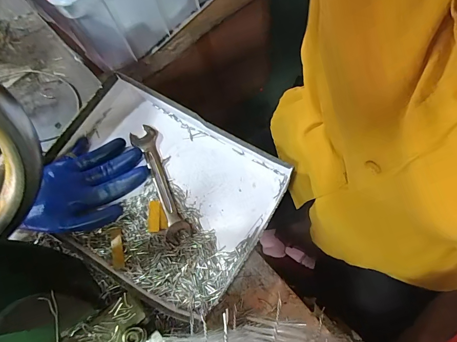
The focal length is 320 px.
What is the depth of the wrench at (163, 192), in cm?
43.8
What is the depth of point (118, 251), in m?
0.41
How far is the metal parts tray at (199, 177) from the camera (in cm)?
42.6
